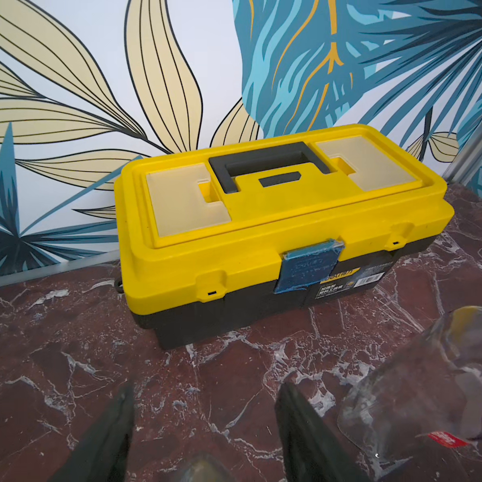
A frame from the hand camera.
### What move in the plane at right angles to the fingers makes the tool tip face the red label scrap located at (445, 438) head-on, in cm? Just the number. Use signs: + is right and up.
17.1, -11.7

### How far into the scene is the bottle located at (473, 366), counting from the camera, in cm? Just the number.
16.2

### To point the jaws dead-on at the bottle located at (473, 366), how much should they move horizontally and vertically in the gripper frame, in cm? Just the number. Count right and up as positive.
16.1, -4.9

